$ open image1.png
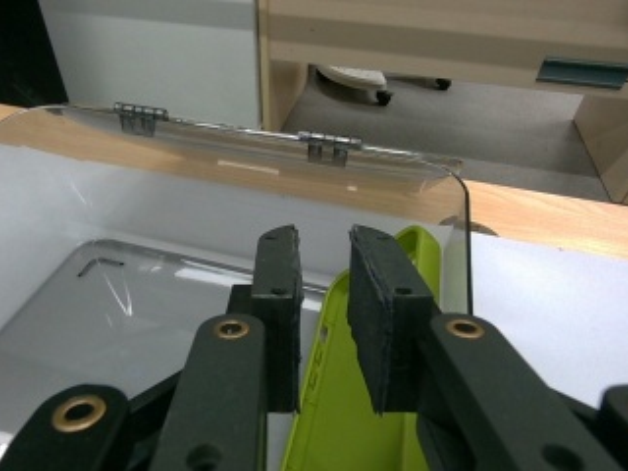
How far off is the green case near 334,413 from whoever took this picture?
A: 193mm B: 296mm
A
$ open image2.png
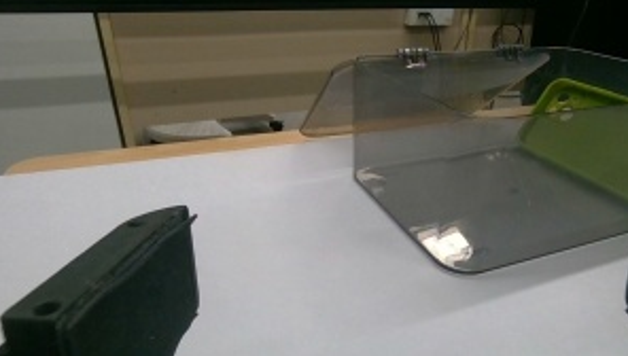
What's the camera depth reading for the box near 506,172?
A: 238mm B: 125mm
A
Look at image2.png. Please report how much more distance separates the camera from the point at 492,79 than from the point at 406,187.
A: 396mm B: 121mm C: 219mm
B
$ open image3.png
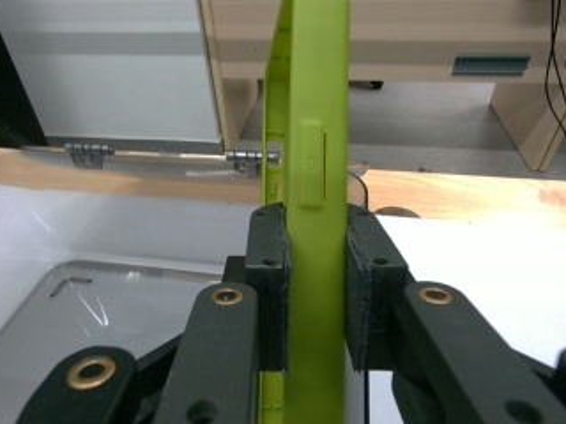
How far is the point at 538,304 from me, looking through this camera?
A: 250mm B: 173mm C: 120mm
A
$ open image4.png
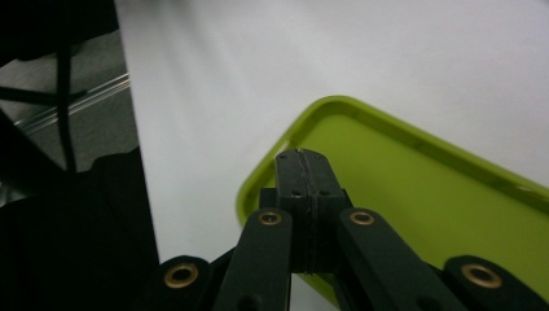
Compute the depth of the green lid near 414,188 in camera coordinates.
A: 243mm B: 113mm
B
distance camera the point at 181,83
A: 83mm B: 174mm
B
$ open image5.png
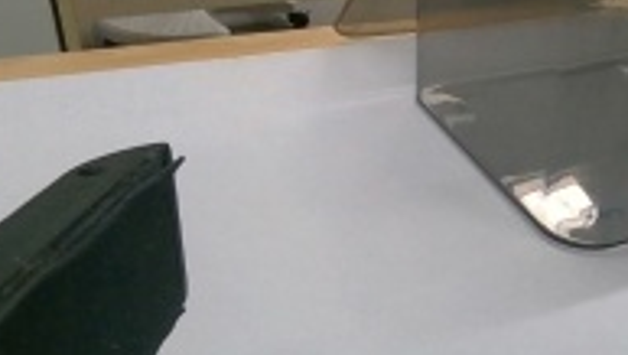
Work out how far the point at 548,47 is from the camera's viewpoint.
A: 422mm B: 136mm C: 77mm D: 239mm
D
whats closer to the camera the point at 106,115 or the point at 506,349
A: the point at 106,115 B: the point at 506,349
B
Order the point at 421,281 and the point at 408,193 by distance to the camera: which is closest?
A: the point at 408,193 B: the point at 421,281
B
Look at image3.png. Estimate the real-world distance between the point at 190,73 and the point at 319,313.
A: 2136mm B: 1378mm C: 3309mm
B
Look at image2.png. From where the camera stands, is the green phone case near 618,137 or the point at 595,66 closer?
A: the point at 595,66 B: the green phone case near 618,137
B
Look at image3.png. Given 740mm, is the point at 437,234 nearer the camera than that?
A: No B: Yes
B
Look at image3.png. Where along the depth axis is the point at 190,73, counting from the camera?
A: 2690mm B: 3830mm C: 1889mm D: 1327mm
D
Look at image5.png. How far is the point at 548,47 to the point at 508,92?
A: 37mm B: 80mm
A
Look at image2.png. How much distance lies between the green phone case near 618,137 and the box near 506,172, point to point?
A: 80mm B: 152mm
A
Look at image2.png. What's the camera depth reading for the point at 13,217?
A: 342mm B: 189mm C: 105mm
A
